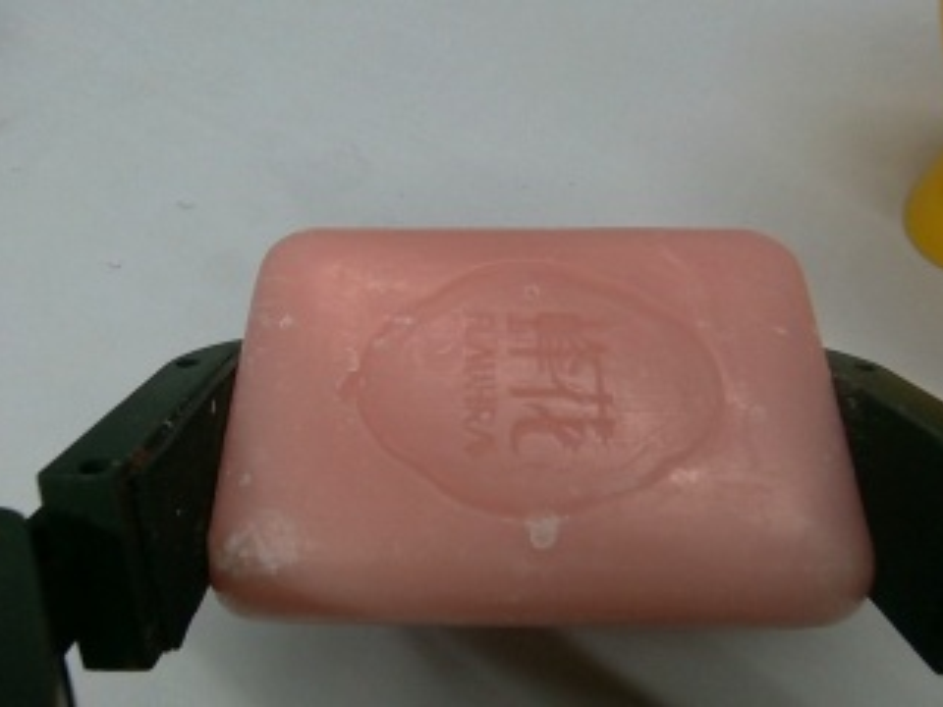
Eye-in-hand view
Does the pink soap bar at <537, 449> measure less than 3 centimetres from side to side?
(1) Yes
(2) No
2
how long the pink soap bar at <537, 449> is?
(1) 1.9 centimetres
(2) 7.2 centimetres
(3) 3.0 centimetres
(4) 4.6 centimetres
2
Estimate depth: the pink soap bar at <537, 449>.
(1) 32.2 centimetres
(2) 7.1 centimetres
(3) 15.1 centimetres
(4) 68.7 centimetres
2
